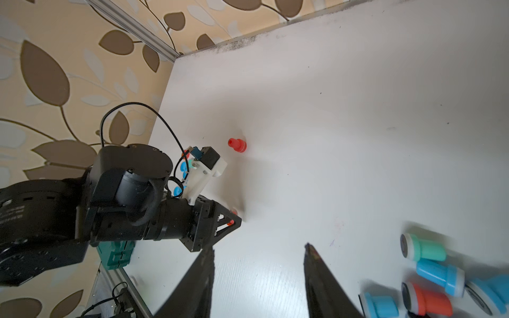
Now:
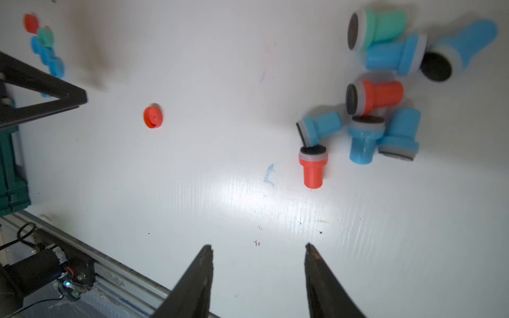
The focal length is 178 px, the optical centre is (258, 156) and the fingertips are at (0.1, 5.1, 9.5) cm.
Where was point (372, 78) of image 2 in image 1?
[423, 285]
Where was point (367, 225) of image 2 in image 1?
out of view
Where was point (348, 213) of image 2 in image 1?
out of view
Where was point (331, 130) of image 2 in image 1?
[389, 315]
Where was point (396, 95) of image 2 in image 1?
[445, 308]
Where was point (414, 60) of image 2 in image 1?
[456, 287]
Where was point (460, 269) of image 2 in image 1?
out of view
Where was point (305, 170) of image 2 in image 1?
out of view
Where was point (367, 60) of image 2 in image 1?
[417, 269]
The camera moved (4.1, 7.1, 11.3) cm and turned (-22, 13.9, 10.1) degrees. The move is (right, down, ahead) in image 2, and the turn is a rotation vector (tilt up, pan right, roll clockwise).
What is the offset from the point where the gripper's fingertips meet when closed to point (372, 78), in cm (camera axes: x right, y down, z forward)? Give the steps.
In image 1: (423, 285)
Lens distortion: small, but non-square pixels can throw off triangulation
Depth ≈ 15.4 cm
Right of the camera ≈ 9.8 cm
Down from the camera ≈ -6.2 cm
Offset = (right, down, depth) - fingertips = (9.8, -6.2, 15.4) - (0.1, 5.1, 9.5) = (9.7, -11.3, 5.9) cm
If I closed now, would that point be between the fingertips? no
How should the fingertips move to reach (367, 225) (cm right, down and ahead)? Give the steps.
In image 1: out of view, so can't triangulate
Depth ≈ 17.7 cm
Right of the camera ≈ 10.8 cm
Down from the camera ≈ 6.5 cm
Offset = (right, down, depth) - fingertips = (10.8, 6.5, 17.7) - (0.1, 5.1, 9.5) = (10.7, 1.4, 8.2) cm
If I closed now, would that point be between the fingertips? no
